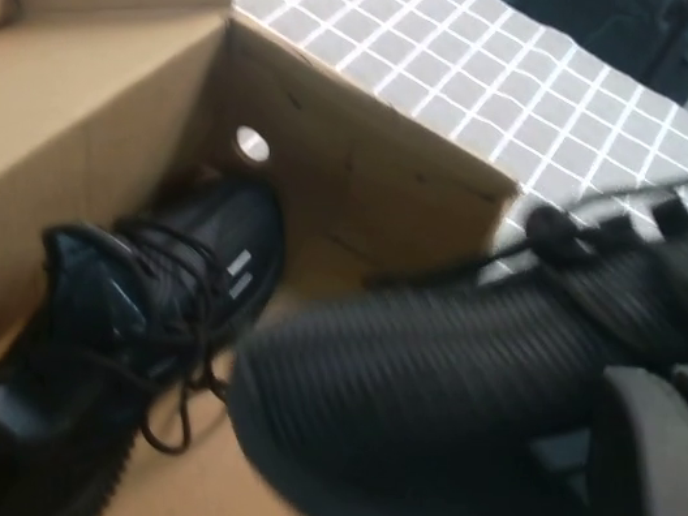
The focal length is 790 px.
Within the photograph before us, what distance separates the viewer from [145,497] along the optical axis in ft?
1.366

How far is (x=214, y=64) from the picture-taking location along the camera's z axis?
51.7 cm

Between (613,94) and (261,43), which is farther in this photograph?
(613,94)

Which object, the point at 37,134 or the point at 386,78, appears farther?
the point at 386,78

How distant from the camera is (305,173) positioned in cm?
54.3

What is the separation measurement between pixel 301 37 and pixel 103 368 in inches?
16.56

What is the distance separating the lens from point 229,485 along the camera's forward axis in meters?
0.430

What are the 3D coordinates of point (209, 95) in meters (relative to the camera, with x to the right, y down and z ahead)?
(-0.090, -0.108, 0.532)

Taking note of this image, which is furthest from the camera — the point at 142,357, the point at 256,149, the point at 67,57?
the point at 256,149

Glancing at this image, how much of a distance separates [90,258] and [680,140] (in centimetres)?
59.4

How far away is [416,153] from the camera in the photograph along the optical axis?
48.4 centimetres

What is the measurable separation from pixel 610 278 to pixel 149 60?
33.0 centimetres

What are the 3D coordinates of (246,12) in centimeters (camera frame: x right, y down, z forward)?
(-8.6, -22.0, 71.4)

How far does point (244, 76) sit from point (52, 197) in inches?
6.17

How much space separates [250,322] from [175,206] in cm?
8.6

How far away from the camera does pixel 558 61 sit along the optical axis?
789mm

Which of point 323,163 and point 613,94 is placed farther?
point 613,94

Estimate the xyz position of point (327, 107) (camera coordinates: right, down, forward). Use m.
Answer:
(-0.010, -0.095, 0.498)

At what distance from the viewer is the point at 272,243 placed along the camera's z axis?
504 millimetres

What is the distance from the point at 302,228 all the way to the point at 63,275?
8.30 inches

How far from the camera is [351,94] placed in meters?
0.484

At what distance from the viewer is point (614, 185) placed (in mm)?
690

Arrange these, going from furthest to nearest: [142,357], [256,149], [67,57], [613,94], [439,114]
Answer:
[613,94], [439,114], [256,149], [67,57], [142,357]
